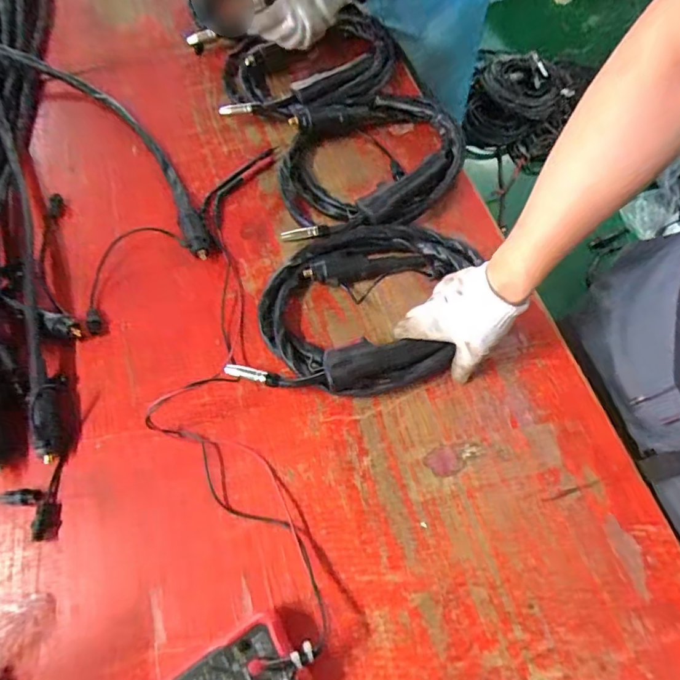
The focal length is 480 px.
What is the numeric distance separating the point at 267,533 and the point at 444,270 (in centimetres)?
40.7

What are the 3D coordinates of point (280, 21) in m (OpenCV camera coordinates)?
(-0.092, -0.491, 0.734)

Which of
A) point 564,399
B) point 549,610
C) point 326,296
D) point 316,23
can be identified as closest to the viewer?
point 549,610

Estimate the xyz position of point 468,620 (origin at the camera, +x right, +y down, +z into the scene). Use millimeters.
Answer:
(132, 288, 488)

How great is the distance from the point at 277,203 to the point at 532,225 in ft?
1.315

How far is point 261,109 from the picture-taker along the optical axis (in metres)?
0.787

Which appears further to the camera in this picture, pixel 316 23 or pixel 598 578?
pixel 316 23

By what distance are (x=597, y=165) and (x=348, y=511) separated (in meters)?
0.427

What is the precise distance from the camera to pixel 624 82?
0.376m

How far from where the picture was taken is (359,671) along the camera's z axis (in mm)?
472

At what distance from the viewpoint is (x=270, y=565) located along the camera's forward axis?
51.5 centimetres

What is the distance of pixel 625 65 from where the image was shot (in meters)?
0.374

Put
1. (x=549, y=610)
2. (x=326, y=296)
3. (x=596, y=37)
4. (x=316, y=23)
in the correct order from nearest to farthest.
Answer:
(x=549, y=610), (x=326, y=296), (x=316, y=23), (x=596, y=37)

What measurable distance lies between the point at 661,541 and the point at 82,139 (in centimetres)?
99.0

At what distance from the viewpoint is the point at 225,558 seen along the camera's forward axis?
521mm

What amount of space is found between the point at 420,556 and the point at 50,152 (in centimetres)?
83.6

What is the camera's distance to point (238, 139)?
79.7 cm

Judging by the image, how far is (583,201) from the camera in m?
0.439

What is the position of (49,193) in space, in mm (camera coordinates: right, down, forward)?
(-458, -231, 750)

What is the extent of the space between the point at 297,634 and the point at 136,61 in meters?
0.955

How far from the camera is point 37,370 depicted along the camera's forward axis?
0.594 meters

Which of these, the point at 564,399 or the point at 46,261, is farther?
the point at 46,261

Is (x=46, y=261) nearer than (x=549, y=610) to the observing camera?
No
